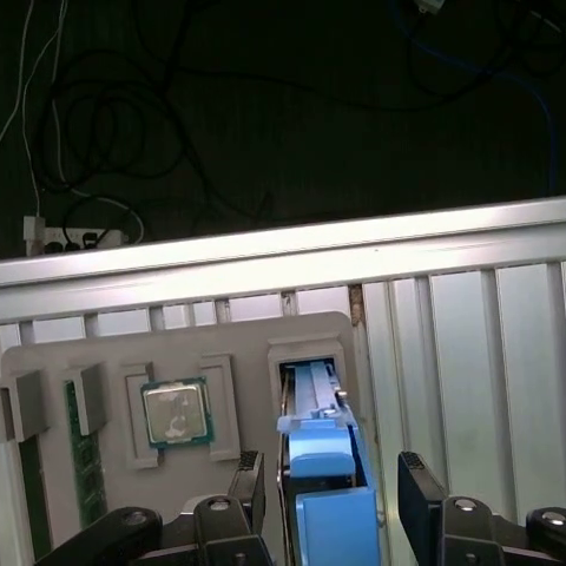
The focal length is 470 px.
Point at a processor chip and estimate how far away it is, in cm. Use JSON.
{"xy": [178, 419], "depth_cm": 25.9}
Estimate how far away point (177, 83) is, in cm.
109.3
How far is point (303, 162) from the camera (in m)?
1.098
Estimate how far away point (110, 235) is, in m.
1.095
